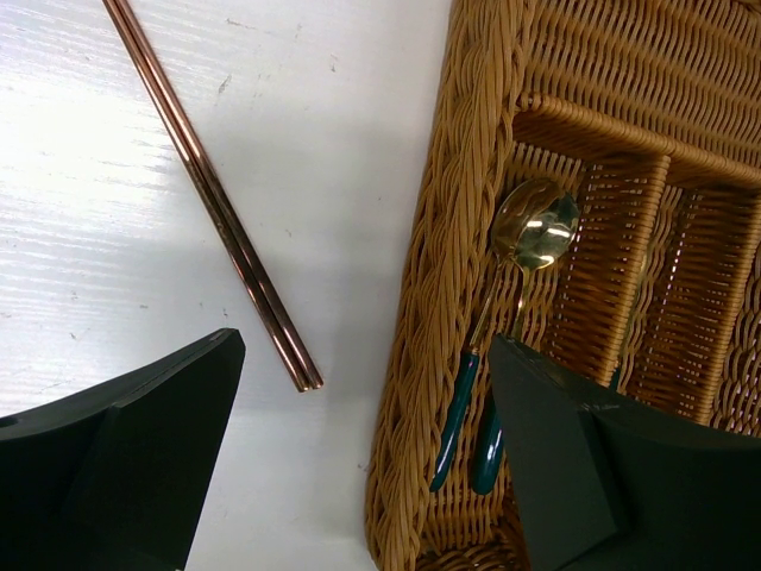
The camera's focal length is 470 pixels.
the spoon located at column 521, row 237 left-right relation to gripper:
right
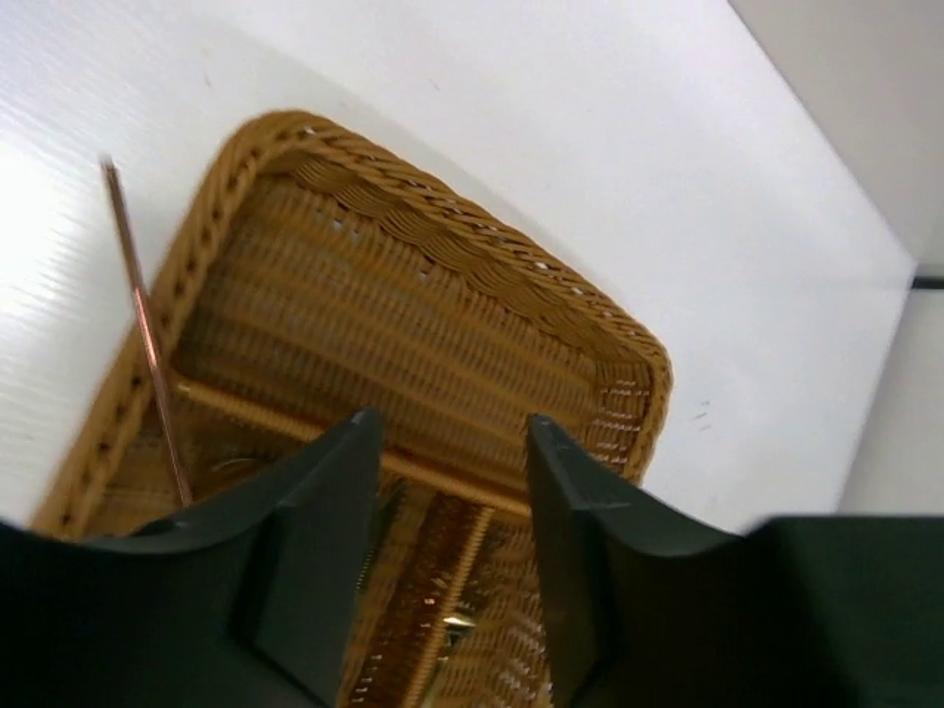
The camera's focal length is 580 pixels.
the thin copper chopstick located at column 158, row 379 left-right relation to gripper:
left
